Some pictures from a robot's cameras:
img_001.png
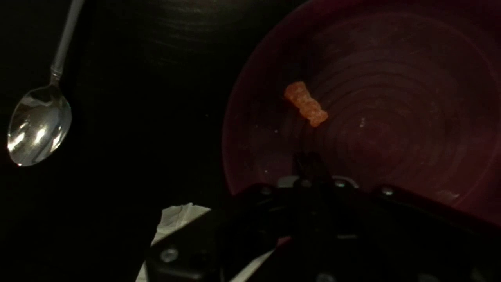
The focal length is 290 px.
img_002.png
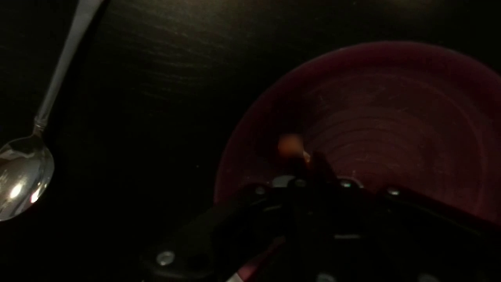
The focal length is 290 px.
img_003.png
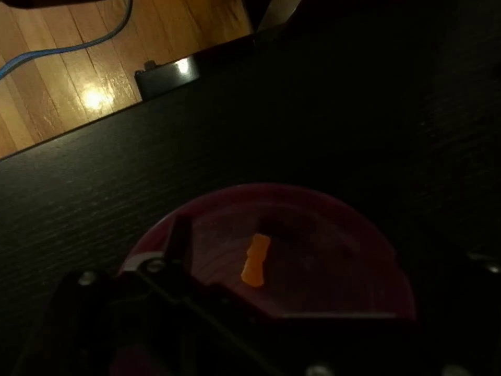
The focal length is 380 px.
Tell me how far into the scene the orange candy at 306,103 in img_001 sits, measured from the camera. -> 17.7 cm
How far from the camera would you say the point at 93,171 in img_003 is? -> 22.5 cm
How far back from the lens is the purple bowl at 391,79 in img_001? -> 17.1 cm
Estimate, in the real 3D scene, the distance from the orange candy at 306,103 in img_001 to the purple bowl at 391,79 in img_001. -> 5.2 cm
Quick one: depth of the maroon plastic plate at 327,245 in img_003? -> 24.6 cm
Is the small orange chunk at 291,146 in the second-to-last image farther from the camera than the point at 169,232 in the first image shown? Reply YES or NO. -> NO
